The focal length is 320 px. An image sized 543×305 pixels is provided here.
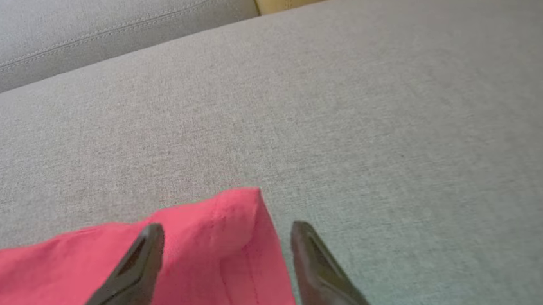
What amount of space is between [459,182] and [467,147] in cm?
2.6

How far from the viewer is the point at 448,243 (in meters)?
0.16

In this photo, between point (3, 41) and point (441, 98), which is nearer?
point (441, 98)

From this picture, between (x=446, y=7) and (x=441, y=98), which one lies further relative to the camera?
(x=446, y=7)

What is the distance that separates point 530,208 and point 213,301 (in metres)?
0.16

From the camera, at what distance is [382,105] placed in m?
0.22

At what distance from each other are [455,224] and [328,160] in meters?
0.07

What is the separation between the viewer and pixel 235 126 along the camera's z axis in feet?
0.69

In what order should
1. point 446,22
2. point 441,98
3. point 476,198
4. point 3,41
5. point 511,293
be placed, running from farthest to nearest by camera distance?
point 3,41
point 446,22
point 441,98
point 476,198
point 511,293

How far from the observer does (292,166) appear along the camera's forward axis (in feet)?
0.61

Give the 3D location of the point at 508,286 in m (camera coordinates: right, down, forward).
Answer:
(0.102, 0.058, 0.143)

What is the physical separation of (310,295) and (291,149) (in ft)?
0.40

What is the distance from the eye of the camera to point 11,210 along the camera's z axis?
17.7 centimetres

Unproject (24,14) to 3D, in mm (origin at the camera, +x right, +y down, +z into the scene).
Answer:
(-362, -208, 447)

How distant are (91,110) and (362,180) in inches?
8.09

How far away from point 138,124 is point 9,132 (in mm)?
119

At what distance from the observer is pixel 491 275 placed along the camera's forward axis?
0.15 m

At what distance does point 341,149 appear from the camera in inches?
7.67

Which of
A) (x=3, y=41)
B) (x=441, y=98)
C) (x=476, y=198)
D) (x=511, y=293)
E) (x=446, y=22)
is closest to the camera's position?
(x=511, y=293)

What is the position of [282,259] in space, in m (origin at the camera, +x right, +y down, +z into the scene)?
(0.006, 0.051, 0.148)

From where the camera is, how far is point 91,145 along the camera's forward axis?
0.693 ft

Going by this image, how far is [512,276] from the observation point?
0.15m

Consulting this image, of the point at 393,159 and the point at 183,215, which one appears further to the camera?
the point at 393,159
